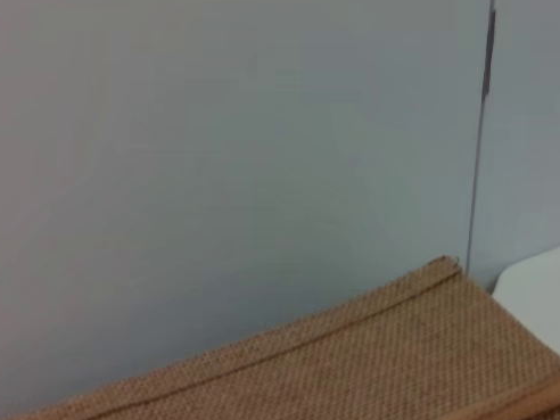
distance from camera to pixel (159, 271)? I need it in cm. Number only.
32.5
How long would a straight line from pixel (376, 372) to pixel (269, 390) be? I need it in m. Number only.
0.045
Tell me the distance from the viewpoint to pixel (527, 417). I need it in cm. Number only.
25.7
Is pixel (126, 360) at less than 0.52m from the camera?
Yes.
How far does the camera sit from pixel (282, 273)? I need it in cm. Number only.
36.3
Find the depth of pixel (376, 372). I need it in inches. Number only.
11.1
